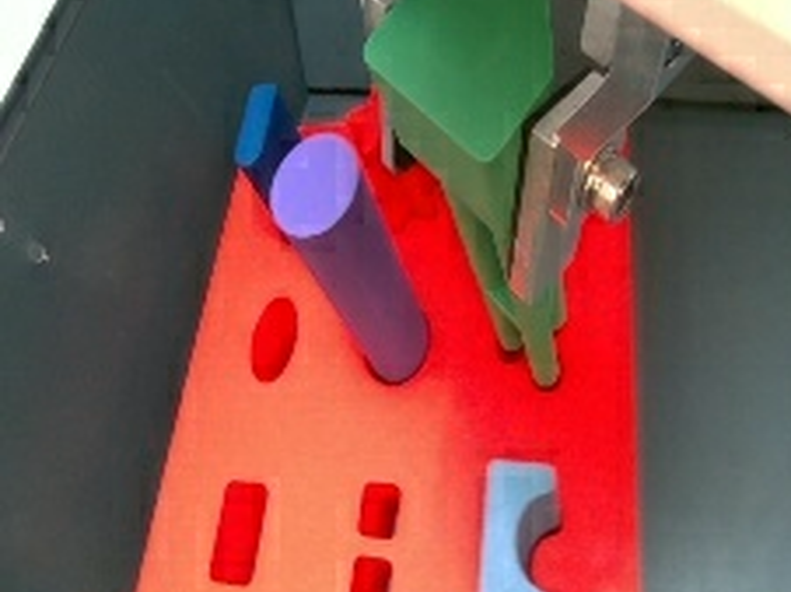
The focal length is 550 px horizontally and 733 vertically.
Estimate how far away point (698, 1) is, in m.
0.069
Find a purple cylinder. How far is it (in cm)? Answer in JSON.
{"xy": [323, 201], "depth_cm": 18.6}
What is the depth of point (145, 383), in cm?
31.5
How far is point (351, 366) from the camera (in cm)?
27.6
